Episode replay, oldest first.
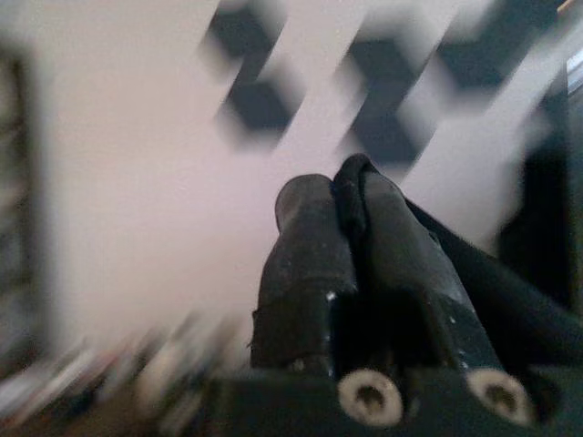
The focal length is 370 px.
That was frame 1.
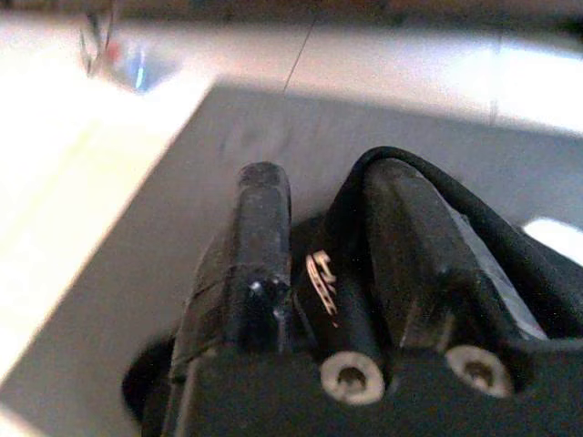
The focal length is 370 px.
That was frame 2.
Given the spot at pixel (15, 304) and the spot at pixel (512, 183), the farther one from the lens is the spot at pixel (15, 304).
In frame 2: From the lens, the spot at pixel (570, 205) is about 36.1 cm away.
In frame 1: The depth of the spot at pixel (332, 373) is 6.8 cm.
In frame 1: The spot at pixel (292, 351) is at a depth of 7.8 cm.
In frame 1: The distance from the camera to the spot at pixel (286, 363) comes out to 7.8 cm.
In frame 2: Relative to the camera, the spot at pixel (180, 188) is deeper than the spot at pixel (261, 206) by 40.4 cm.
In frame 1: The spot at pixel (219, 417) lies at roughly 5.8 cm from the camera.
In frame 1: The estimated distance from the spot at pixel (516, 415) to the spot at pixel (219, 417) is 4.6 cm.
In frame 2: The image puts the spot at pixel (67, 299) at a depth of 43.3 cm.
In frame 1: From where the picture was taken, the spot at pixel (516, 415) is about 5.6 cm away.
